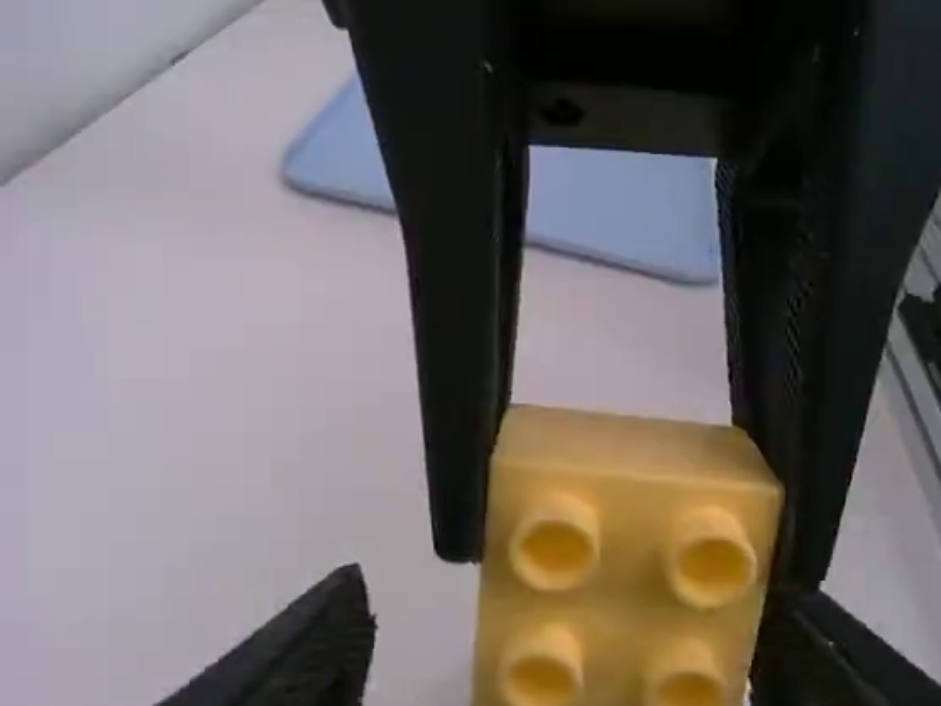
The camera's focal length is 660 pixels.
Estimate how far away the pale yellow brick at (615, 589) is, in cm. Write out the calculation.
True size ≈ 3.1 cm
Endpoints: (480, 577), (762, 603)
Size in the image = √((762 − 480)² + (603 − 577)²) = 283 px
Depth = focal length × true size ÷ size in the image = 660 × 3.1 ÷ 283 = 7.2 cm
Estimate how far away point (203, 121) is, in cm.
57.9
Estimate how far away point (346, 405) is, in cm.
39.5
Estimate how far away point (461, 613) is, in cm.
32.0
